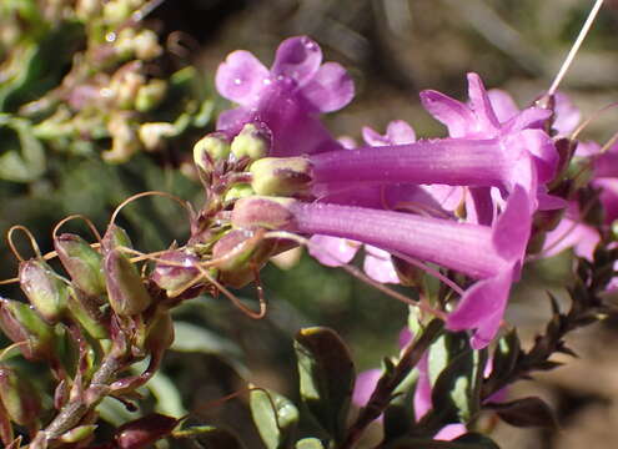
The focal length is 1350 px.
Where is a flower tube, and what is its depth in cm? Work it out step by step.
Position in the image: (418, 245)
Edge pixels: (239, 200), (518, 272)
Size in the image = √((518 − 239)² + (272 − 200)²) = 288 px
Physical size ≈ 1.9 cm
Depth = focal length × physical size / size in the image = 1350 × 1.9 / 288 = 8.9 cm
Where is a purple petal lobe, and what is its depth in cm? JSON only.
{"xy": [481, 104], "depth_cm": 9.5}
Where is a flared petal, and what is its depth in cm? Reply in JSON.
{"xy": [241, 77], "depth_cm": 10.5}
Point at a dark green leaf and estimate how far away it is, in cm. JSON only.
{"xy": [325, 377], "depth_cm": 10.4}
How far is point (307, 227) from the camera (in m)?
0.088
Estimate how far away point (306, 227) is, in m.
0.088
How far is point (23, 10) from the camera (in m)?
0.135
